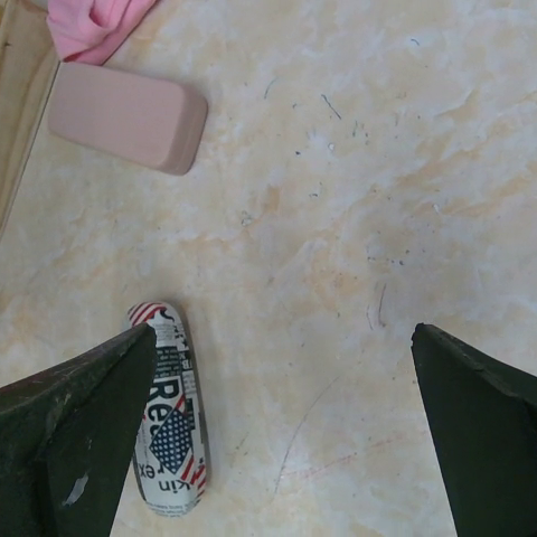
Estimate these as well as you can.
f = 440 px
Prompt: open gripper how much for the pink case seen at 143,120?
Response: 6.5 centimeters

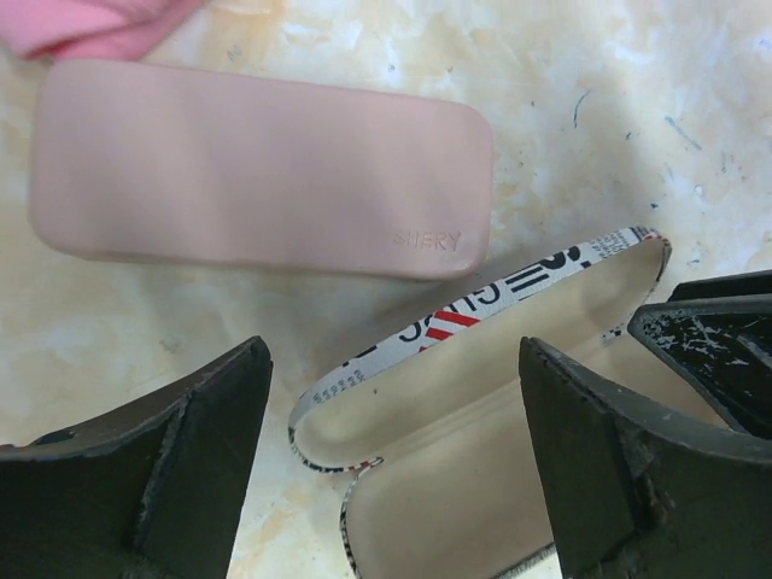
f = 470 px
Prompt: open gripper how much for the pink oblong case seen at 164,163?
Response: 6.7 centimeters

